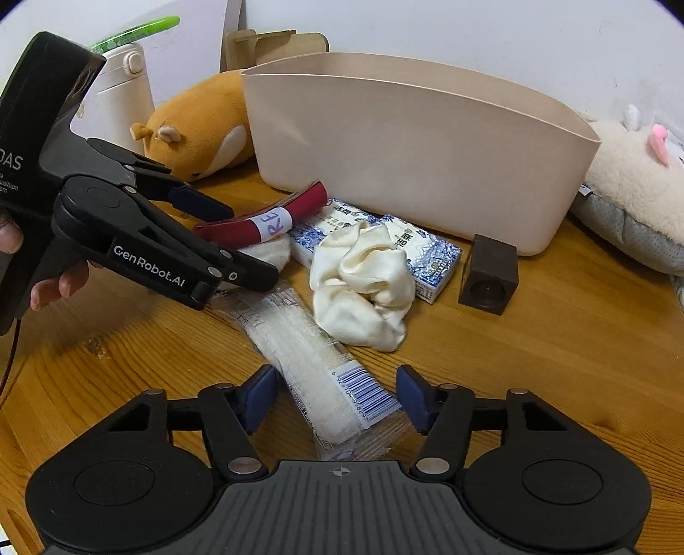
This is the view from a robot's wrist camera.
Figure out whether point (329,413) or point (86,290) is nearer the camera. Point (329,413)
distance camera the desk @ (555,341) 18.2 centimeters
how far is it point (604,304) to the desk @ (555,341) 8.5 centimeters
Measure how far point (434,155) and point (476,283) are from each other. 8.8 centimeters
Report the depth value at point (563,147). 14.6 centimeters
